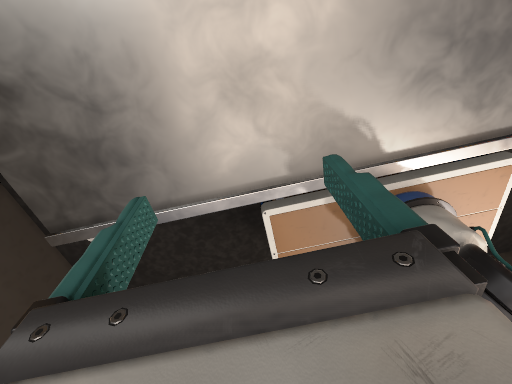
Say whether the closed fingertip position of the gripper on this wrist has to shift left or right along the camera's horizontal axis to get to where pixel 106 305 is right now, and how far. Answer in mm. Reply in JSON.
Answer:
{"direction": "left", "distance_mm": 27}

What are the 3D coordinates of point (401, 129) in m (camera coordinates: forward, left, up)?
(0.395, -0.240, 0.103)

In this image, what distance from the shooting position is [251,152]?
395mm

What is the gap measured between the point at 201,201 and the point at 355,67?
320 millimetres

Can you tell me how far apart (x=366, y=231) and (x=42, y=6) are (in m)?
0.42

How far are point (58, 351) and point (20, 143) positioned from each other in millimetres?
448

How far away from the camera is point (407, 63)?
13.60 inches

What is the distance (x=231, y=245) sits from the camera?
160.9 cm

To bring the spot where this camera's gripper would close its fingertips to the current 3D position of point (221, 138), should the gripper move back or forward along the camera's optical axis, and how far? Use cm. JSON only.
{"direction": "forward", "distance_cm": 22.7}

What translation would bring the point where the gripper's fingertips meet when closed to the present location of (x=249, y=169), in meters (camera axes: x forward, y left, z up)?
(0.258, -0.001, 0.037)

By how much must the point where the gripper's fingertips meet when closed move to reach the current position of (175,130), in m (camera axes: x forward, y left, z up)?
(0.216, 0.111, 0.093)

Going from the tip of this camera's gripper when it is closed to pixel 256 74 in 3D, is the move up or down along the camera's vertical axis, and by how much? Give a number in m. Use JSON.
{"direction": "up", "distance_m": 0.164}

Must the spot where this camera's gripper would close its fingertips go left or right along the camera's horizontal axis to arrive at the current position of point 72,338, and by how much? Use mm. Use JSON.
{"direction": "left", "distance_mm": 31}

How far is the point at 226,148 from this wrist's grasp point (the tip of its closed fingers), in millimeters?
248

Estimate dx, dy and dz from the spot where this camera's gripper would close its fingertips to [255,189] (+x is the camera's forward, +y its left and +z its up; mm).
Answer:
(271, -11, 3)

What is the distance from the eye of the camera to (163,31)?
12.01 inches

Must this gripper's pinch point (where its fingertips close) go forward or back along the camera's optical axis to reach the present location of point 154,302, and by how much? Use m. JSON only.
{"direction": "back", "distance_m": 0.091}

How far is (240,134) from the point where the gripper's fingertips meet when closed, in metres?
0.24

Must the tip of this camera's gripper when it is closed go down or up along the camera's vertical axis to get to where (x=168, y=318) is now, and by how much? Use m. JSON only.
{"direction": "down", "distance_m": 0.031}

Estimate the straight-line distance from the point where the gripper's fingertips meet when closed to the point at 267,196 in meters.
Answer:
0.27
